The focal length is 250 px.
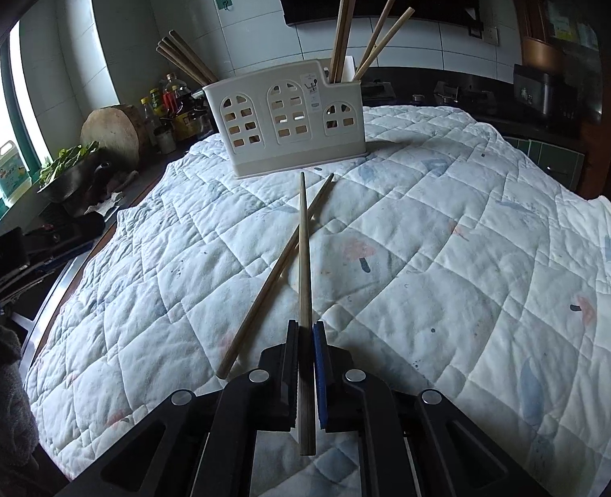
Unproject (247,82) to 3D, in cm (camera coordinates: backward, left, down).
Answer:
(-24.2, 6.6, -19.8)

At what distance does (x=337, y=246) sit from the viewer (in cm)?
19.5

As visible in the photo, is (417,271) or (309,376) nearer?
(309,376)

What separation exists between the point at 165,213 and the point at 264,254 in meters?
0.21

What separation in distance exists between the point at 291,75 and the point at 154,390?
33.0 centimetres

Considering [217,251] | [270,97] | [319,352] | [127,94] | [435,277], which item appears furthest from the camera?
[127,94]

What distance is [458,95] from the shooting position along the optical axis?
2.131 feet

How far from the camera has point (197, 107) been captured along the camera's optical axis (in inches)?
28.03

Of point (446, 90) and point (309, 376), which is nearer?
point (309, 376)

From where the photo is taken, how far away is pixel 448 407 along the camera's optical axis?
56mm

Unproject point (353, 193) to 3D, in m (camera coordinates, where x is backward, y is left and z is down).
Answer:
(-0.249, -0.050, -0.057)

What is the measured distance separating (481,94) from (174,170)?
1059 millimetres

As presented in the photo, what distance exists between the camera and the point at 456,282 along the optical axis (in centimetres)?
14.7

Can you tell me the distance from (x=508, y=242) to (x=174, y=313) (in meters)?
0.29

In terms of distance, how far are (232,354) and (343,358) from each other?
0.08 metres

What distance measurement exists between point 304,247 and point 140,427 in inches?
5.77

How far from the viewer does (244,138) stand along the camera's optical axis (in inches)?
11.67

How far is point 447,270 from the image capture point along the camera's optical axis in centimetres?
15.6

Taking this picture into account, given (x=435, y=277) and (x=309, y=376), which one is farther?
(x=435, y=277)

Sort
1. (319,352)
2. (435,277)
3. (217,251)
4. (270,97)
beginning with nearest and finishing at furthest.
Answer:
1. (319,352)
2. (435,277)
3. (217,251)
4. (270,97)

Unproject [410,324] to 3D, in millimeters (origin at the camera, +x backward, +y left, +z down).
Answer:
(-133, -63, 44)

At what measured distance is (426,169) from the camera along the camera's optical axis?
0.27 metres

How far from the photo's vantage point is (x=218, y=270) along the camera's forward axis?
200 mm
